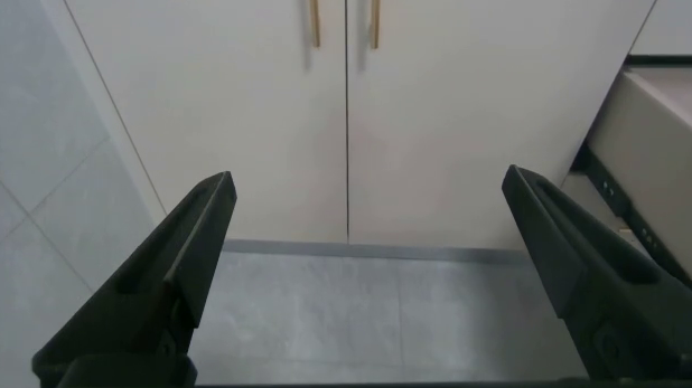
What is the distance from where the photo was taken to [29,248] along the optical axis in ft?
1.665

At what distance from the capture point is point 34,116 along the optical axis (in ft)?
1.662

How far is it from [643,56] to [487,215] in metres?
0.356

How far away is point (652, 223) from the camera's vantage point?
0.486 meters

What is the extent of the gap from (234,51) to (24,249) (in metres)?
0.412

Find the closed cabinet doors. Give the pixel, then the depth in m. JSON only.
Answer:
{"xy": [346, 114], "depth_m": 0.605}

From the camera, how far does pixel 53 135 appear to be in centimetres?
53.7

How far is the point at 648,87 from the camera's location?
500 millimetres

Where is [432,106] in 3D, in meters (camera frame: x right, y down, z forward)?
(0.140, -0.140, 0.586)

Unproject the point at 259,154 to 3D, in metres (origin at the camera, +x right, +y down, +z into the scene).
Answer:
(-0.160, -0.071, 0.670)

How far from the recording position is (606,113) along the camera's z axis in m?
0.572

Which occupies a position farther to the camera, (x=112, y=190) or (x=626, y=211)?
(x=112, y=190)

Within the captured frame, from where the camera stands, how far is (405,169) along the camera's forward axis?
67.5 cm

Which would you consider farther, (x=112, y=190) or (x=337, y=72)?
(x=112, y=190)

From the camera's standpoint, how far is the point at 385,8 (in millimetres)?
491

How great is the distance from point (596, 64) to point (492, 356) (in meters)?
0.569

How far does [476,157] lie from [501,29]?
21.8 centimetres

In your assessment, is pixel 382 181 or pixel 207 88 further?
pixel 382 181
